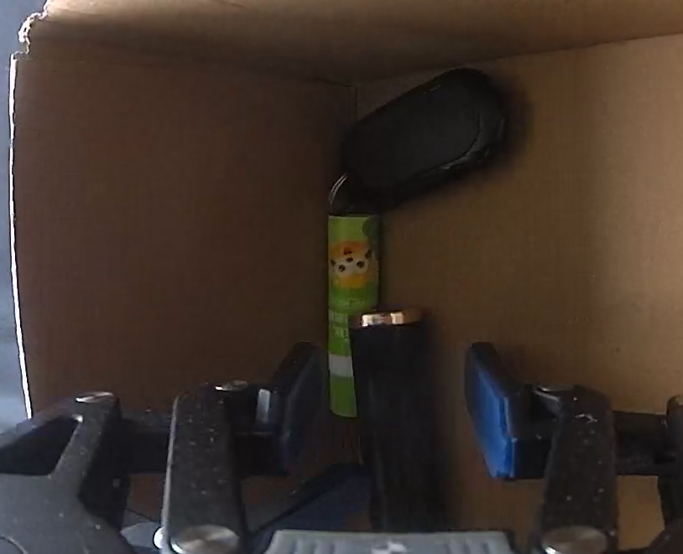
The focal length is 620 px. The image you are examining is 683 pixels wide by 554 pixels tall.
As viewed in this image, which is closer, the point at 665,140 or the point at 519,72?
the point at 665,140

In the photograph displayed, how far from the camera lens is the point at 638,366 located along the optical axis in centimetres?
14.9

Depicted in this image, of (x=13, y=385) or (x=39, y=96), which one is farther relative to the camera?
(x=13, y=385)

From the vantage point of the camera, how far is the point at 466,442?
186mm

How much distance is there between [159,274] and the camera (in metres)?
0.17

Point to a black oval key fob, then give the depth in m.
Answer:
(431,139), 0.178 m

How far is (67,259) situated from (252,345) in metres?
0.06

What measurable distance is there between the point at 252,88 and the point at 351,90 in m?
0.04

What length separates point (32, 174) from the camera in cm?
14.3

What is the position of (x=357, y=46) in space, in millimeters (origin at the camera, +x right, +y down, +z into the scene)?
(4, -62, 162)

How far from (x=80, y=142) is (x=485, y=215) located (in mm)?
115

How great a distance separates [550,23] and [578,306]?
7.5cm

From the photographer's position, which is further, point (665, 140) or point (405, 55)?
point (405, 55)

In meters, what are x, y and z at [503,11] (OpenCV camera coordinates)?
(0.036, -0.060, 0.129)

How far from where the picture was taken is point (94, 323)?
15.9 cm

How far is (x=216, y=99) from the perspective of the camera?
173 mm

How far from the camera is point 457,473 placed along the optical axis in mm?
190

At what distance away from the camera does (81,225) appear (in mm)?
154
